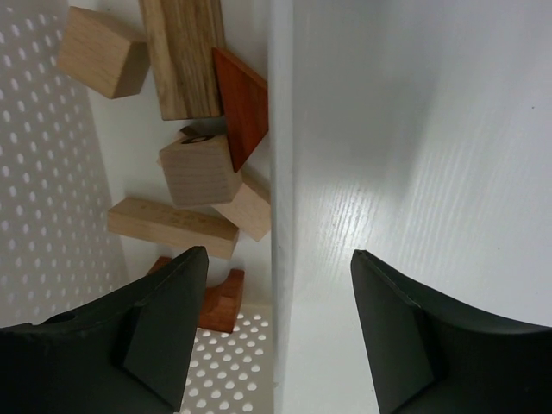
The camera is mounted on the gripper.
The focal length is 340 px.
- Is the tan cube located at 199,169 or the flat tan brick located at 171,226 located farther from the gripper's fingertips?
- the flat tan brick
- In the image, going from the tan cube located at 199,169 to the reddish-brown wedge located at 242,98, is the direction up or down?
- up
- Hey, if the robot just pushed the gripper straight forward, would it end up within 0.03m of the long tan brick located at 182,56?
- no
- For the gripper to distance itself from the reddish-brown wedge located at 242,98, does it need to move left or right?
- right
